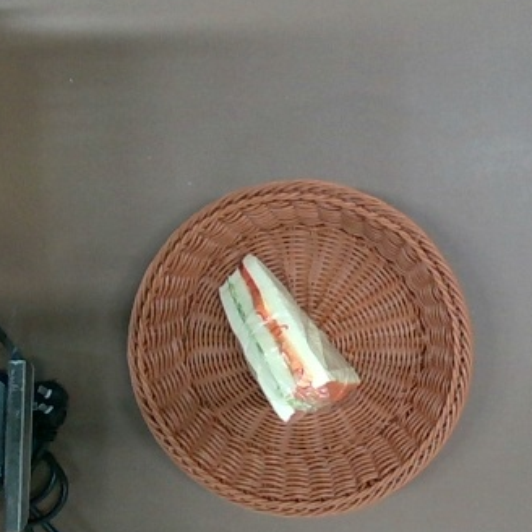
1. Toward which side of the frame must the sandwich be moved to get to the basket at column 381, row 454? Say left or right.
right
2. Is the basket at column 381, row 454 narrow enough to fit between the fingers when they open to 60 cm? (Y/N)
Y
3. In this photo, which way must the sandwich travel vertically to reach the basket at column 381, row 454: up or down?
down
